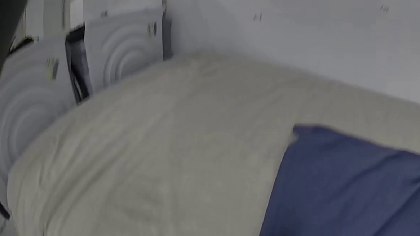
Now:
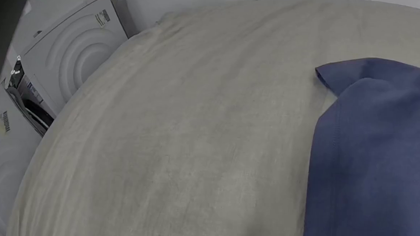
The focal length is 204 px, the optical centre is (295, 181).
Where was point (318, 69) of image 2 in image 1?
[294, 126]
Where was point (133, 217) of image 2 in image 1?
[202, 161]
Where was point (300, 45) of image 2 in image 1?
[290, 112]
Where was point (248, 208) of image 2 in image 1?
[259, 166]
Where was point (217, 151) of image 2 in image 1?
[248, 147]
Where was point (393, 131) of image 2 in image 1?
[318, 154]
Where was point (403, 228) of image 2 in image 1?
[312, 180]
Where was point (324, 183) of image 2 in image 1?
[287, 163]
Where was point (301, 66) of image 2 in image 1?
[288, 123]
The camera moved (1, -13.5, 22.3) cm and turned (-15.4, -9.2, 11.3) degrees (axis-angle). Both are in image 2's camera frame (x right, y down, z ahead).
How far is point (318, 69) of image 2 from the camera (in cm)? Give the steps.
Match in image 1: (294, 126)
Lens distortion: too large to triangulate
Estimated depth ≈ 18.7 cm
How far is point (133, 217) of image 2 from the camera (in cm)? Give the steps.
Match in image 1: (202, 161)
Lens distortion: too large to triangulate
Estimated depth ≈ 13.7 cm
